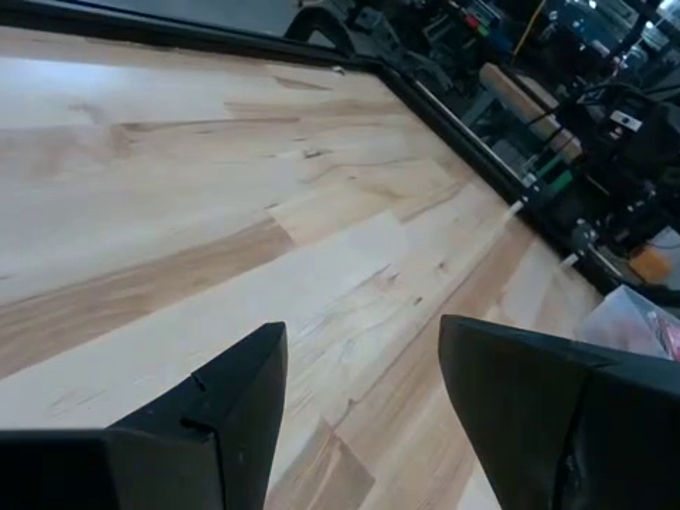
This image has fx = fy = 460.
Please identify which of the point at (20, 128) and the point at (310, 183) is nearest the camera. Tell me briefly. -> The point at (20, 128), by the look of it.
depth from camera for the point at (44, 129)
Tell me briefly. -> Around 25.4 centimetres.
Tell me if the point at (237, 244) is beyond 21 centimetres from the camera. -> yes
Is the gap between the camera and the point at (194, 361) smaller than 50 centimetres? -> yes
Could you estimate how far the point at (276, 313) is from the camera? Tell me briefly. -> It's roughly 26.6 centimetres from the lens.
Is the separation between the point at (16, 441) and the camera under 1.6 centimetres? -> no
